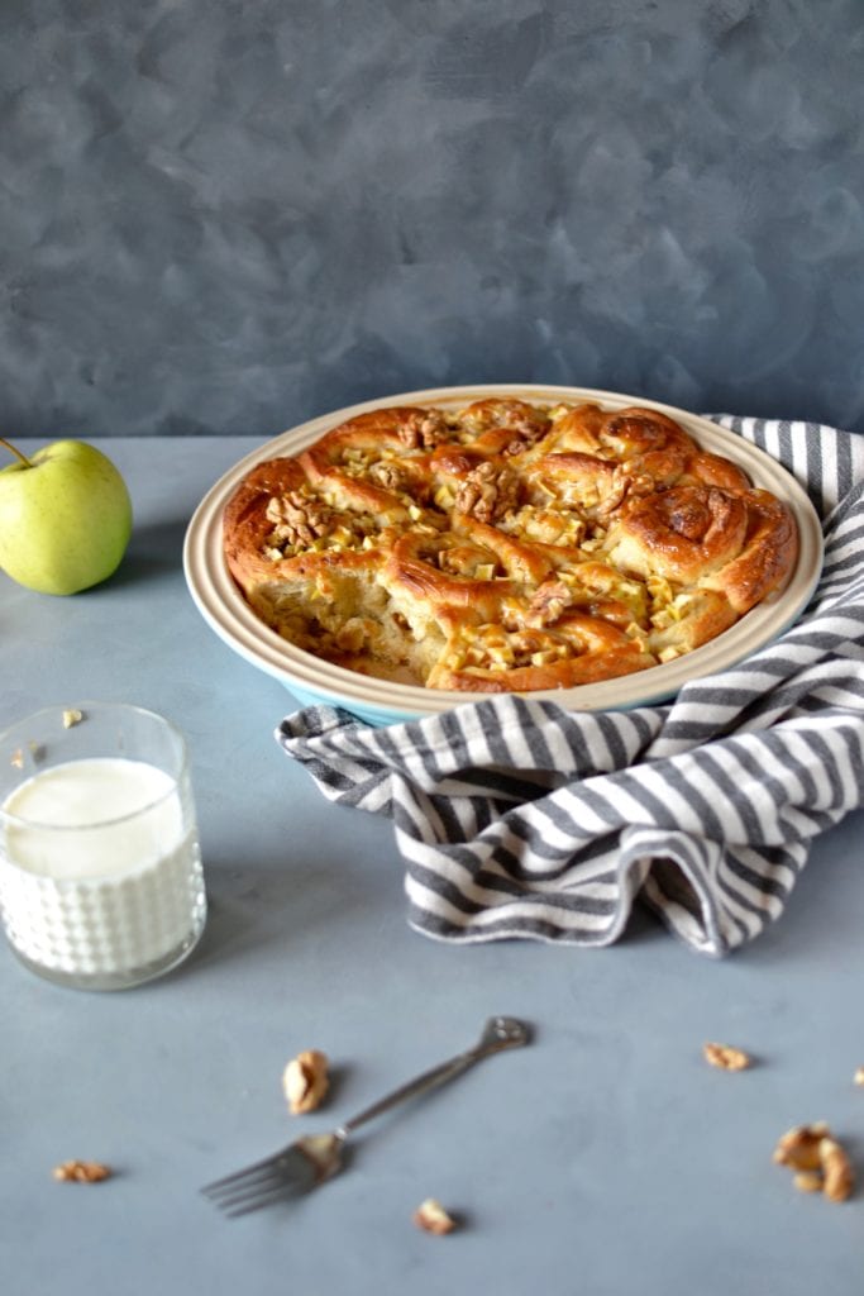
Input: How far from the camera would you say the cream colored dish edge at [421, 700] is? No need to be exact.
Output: 34 in
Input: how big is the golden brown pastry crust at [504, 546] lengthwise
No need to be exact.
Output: 10 in
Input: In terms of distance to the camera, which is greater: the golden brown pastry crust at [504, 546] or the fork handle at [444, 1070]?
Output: the golden brown pastry crust
